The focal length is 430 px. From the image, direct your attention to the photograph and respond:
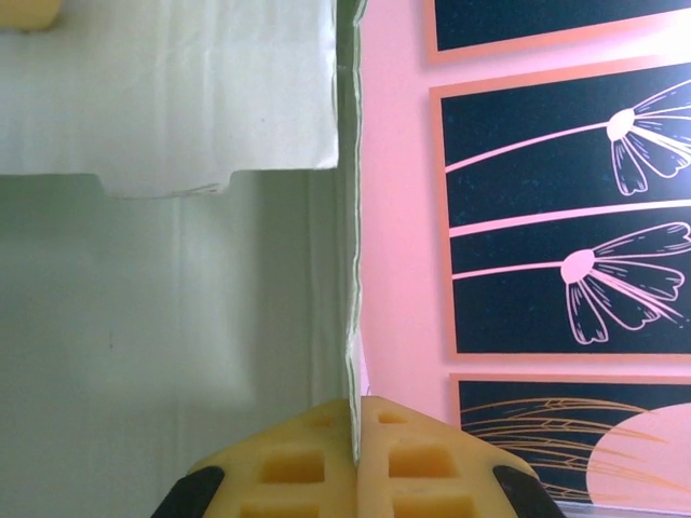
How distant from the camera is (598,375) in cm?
51.3

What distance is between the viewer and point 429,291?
515 mm

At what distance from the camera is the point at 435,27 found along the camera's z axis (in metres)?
0.402

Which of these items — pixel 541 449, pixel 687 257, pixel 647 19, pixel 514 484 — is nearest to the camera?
pixel 514 484

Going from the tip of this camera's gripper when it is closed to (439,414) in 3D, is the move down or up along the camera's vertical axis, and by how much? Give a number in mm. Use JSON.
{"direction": "down", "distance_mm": 175}

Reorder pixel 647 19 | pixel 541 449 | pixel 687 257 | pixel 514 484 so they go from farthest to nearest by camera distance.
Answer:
pixel 541 449
pixel 687 257
pixel 647 19
pixel 514 484

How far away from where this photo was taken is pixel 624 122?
0.401 metres

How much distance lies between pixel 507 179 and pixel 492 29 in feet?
0.471

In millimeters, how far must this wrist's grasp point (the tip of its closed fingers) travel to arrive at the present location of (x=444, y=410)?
535

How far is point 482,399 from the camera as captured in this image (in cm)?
56.3

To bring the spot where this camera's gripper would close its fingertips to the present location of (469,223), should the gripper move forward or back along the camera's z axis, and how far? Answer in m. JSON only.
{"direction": "forward", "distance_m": 0.380}

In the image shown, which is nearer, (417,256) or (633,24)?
(633,24)

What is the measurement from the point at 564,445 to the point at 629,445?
77 millimetres

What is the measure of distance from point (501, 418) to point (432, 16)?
489 millimetres

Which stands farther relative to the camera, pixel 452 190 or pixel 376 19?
pixel 452 190

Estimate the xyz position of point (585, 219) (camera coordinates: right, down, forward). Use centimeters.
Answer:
(25.3, -4.6, 44.5)

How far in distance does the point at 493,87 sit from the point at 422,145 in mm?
86

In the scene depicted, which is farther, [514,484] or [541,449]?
[541,449]

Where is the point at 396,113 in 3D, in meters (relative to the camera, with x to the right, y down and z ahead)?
(0.053, -0.155, 0.440)

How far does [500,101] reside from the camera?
1.368 feet

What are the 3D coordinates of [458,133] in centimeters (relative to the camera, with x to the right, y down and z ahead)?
(11.6, -13.4, 43.7)

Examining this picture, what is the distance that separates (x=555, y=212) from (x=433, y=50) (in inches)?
8.19

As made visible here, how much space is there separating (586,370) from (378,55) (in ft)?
1.429

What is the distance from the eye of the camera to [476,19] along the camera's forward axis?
0.393m

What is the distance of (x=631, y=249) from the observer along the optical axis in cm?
44.7

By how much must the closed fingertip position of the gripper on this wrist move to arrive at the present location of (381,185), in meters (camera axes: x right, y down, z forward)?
(0.038, -0.121, 0.381)

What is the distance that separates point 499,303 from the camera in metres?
0.504
